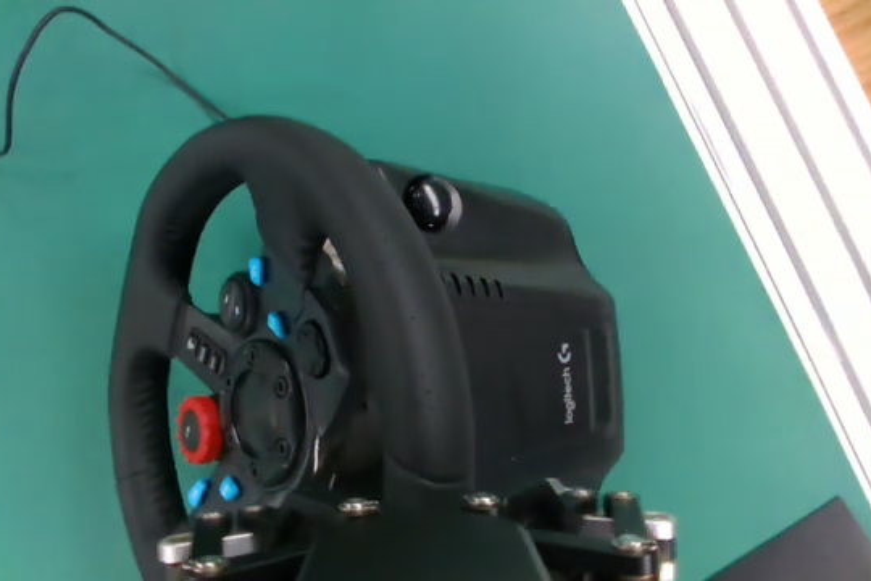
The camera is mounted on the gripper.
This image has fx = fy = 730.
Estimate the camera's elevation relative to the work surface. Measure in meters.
Roughly 0.512 meters.
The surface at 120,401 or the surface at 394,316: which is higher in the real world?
The surface at 394,316.
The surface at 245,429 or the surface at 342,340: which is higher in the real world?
The surface at 342,340.
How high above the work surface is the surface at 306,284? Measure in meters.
Roughly 0.212 meters.
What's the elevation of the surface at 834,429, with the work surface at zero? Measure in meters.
Roughly 0.000 meters.
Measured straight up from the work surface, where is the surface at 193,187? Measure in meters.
Roughly 0.178 meters.
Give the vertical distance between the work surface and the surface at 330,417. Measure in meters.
Roughly 0.217 meters.
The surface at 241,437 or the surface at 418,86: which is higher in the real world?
The surface at 241,437.
